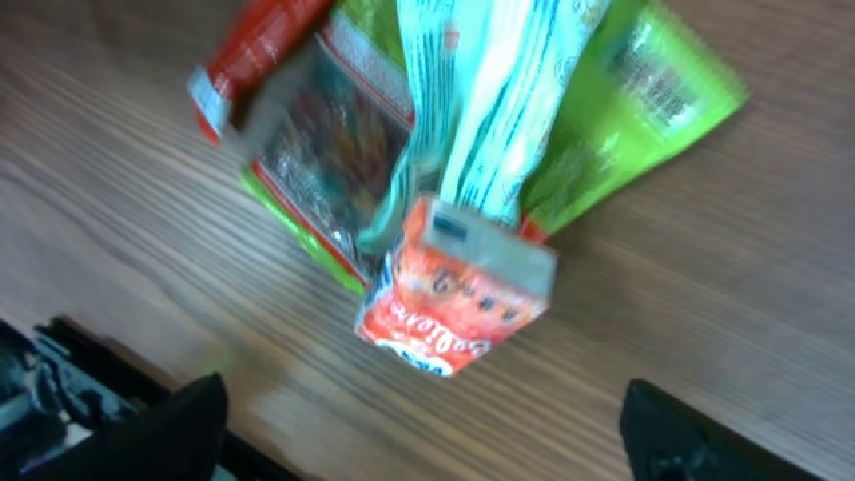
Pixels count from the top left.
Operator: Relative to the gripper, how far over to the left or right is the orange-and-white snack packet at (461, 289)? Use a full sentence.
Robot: To line the gripper up with the orange-and-white snack packet at (461, 289), it needs to move 1.2 centimetres to the right.
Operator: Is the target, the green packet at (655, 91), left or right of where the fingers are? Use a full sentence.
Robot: Compared with the jaws, the green packet at (655, 91) is off to the right.
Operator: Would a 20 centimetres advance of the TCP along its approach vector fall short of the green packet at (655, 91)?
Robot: No.
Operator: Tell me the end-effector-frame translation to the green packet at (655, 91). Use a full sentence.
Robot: The TCP reaches the green packet at (655, 91) after a tool-frame translation of 8.0 centimetres to the right, 5.6 centimetres up and 8.5 centimetres forward.
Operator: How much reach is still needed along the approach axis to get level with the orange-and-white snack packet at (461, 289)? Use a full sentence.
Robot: Depth-wise, along the approach, the orange-and-white snack packet at (461, 289) lies in front of the fingers by 4.4 centimetres.
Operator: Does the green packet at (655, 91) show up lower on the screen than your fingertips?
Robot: No.
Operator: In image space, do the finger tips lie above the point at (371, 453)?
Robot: Yes.
